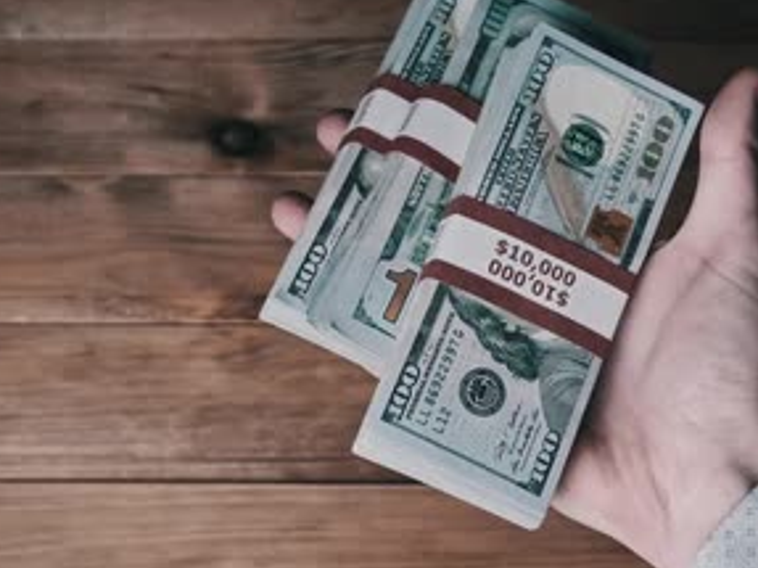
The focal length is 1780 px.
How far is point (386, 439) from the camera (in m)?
0.580
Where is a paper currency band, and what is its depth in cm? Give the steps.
Position in the image: (532, 284)
Opposite edges: (439, 228), (619, 318)
Size in the image = sqrt((619 - 439)**2 + (318 - 228)**2) = 201 px
Actual size ~ 6.7 cm
Depth = focal length * actual size / size in the image = 1780 * 6.7 / 201 = 59.3 cm
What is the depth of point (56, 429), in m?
0.671
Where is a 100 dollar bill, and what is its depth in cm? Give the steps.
Position in the image: (482, 347)
Opposite edges: (445, 490), (608, 56)
Size in the image = sqrt((608 - 445)**2 + (490 - 56)**2) = 464 px
Actual size ~ 15.5 cm
Depth = focal length * actual size / size in the image = 1780 * 15.5 / 464 = 59.5 cm
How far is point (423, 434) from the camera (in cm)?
58.4
